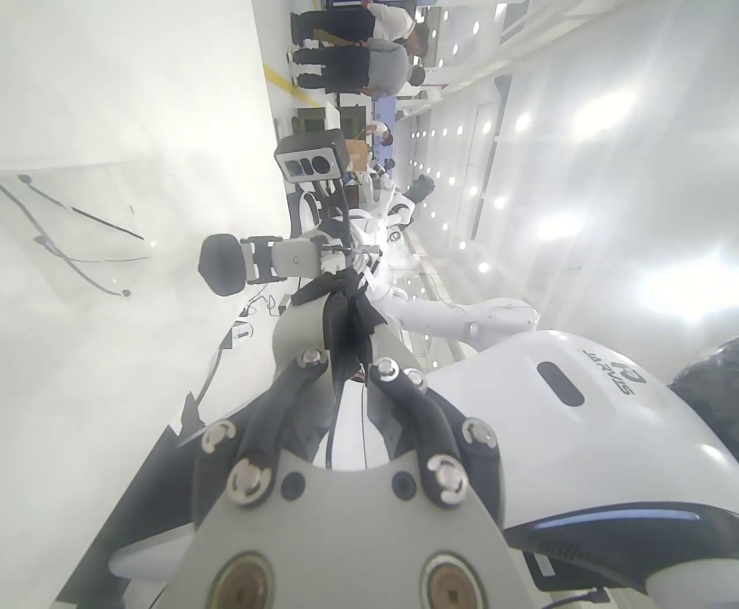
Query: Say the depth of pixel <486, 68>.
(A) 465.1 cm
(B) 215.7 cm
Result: (A)
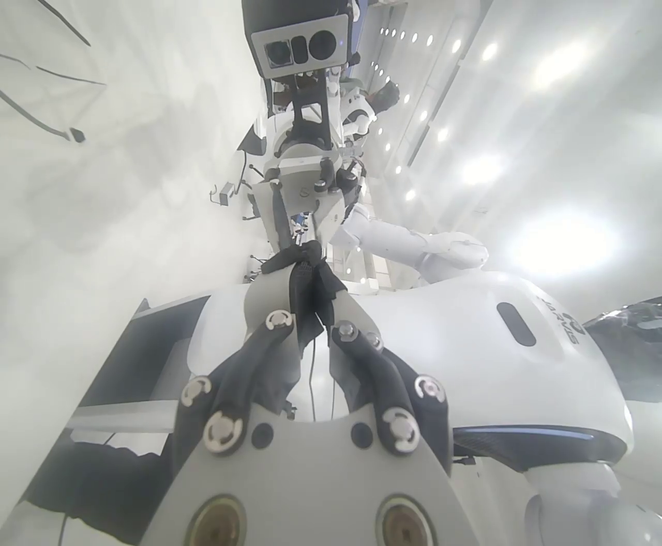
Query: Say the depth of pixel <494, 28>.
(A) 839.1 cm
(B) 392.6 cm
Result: (B)
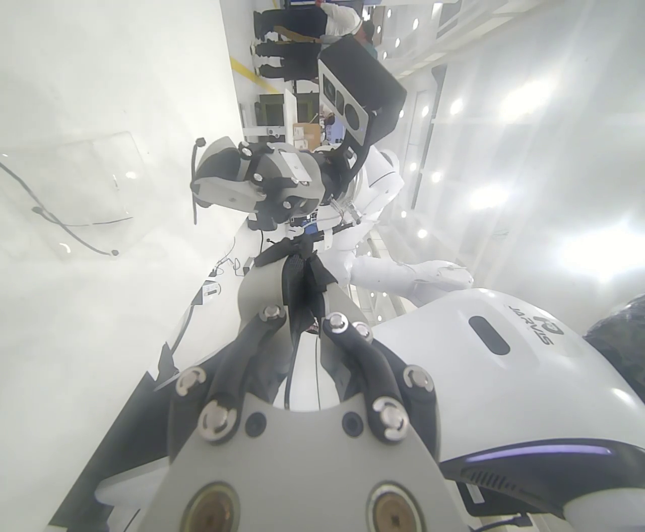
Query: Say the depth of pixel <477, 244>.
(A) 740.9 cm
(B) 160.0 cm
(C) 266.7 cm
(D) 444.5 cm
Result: (D)
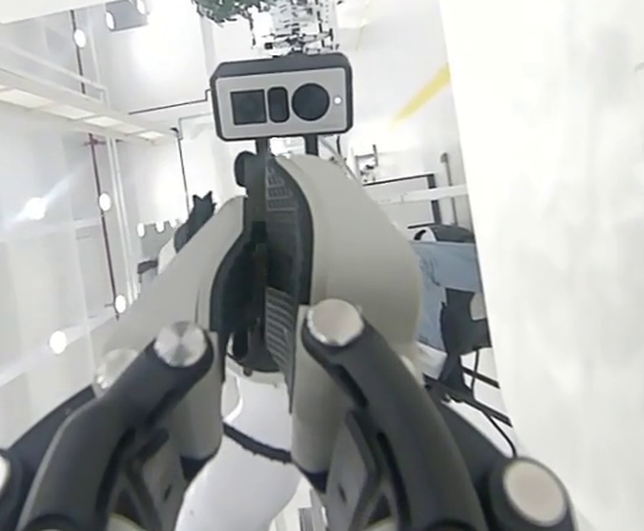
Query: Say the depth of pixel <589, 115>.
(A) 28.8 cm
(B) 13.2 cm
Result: (A)
